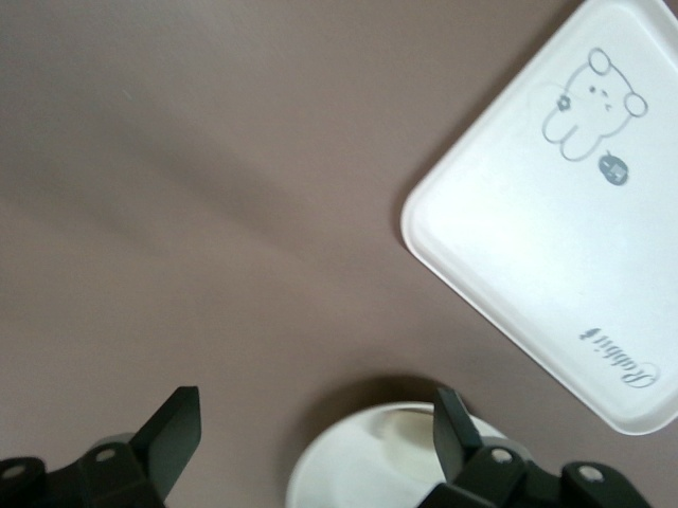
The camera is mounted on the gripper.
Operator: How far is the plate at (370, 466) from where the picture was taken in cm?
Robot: Close to 35.4 centimetres.
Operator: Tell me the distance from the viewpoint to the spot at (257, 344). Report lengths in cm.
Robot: I'd say 31.7 centimetres.
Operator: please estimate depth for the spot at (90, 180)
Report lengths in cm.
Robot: It's roughly 27.5 centimetres from the lens.
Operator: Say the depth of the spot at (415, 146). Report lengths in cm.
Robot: Around 28.1 centimetres.
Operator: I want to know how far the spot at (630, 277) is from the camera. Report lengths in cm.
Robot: Maybe 31.5 centimetres.
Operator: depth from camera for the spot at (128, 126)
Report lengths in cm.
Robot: 26.7 centimetres.
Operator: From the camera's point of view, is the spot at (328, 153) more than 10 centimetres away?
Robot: yes
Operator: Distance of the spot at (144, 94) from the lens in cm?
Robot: That's 26.3 centimetres.
